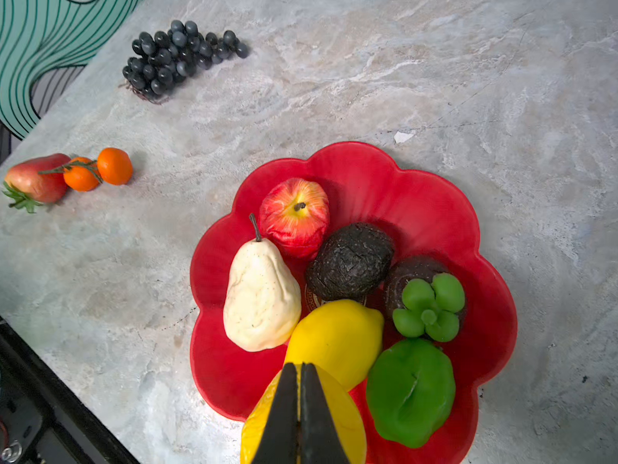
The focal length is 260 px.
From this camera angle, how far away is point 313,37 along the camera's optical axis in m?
0.38

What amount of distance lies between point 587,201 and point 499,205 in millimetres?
74

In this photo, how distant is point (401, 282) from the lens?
0.20m

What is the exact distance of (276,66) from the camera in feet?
1.22

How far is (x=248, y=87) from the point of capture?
368 mm

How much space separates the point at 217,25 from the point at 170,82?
0.458 ft

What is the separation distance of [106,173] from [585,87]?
0.56m

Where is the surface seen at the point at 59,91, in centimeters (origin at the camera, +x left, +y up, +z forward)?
(47.5, 25.0, 47.1)

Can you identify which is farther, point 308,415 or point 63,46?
point 63,46

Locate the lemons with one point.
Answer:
(338, 333)

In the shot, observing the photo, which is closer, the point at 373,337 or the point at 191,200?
the point at 373,337

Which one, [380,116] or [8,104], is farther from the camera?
[8,104]

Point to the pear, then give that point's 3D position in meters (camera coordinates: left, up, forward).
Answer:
[261, 297], at (0.035, -0.045, 0.191)

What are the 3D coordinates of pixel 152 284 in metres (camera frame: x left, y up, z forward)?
(0.180, -0.056, 0.291)

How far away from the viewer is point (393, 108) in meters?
0.32

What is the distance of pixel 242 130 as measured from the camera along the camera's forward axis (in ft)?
1.13

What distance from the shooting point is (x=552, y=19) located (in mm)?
327

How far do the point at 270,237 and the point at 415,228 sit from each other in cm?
13.4

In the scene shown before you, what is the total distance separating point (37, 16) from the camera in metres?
0.41
